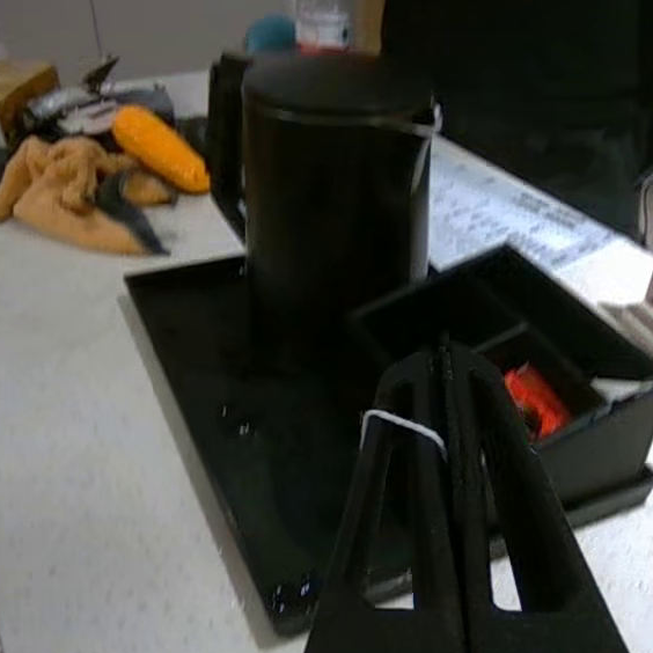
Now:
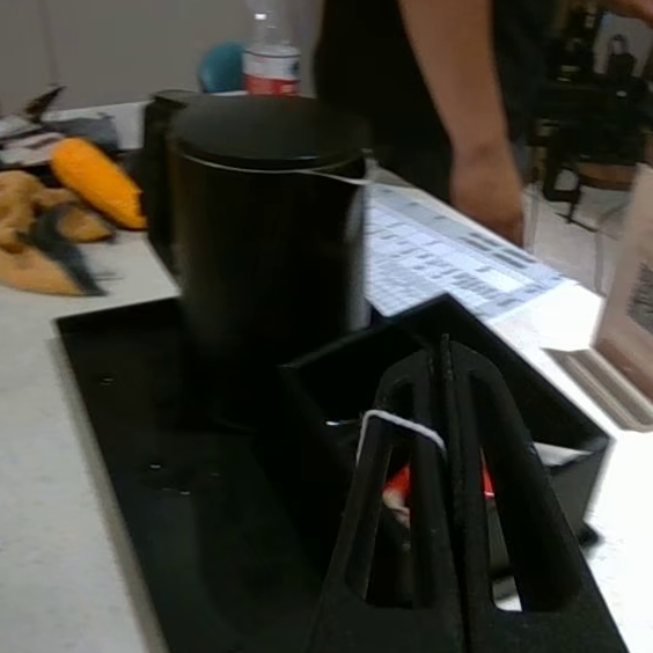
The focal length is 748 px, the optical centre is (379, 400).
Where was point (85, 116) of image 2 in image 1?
[139, 87]
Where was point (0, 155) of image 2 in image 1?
[63, 124]
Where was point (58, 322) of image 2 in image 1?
[127, 279]
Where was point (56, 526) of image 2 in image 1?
[137, 464]
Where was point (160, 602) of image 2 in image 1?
[239, 531]
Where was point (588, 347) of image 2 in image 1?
[641, 301]
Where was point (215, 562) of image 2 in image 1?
[289, 496]
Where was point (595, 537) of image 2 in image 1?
[652, 476]
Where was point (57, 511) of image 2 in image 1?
[137, 450]
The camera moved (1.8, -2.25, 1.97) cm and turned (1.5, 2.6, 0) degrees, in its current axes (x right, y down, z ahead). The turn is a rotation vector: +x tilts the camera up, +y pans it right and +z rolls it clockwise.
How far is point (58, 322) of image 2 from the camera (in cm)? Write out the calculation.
Same point in image 1: (127, 279)
Lens distortion: small
With the camera's turn undone = (127, 279) rotated by (-1.5, -2.6, 0) degrees = (90, 297)
Disparity in x = 90 - 58 = 32 px
Pixels from centre = 90 - 379 = -289 px
Depth = (focal length * move right - pixels from centre * move ahead) / disparity = (748 * 1.8 - (-289) * 1.97) / 32 = (1346.4 - (-569.33)) / 32 = 1915.73 / 32 = 59.9 cm
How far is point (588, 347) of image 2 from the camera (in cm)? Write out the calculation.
Same point in image 1: (641, 301)
Lens distortion: small
With the camera's turn undone = (641, 301) rotated by (-1.5, -2.6, 0) degrees = (603, 322)
Disparity in y = 322 - 347 = -25 px
Pixels from centre = 322 - 400 = -78 px
Depth = (focal length * move down - pixels from centre * move ahead) / disparity = (748 * (-2.25) - (-78) * 1.97) / (-25) = (-1683 - (-153.66)) / (-25) = -1529.34 / (-25) = 61.2 cm
